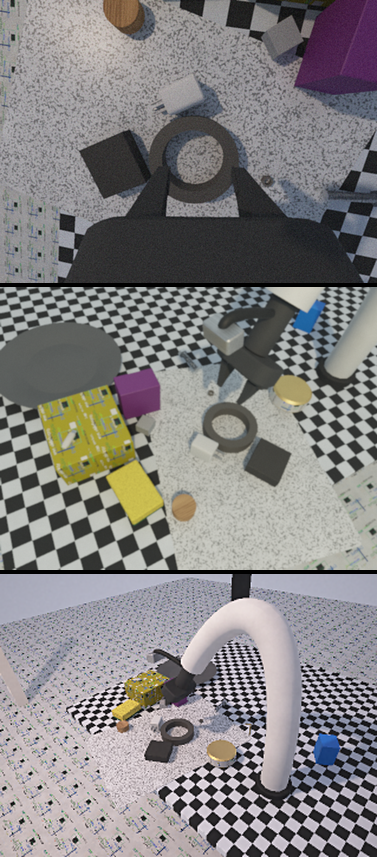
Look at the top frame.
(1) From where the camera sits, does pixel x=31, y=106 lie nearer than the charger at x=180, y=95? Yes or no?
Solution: No.
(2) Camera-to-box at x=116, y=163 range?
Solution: 0.232 m.
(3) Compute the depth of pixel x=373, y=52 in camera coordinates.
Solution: 0.141 m.
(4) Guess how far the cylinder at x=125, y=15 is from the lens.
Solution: 0.205 m.
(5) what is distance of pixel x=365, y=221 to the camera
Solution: 0.245 m.
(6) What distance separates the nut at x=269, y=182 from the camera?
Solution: 0.242 m.
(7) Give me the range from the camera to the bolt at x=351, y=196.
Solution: 0.226 m.
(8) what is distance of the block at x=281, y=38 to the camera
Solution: 0.196 m.
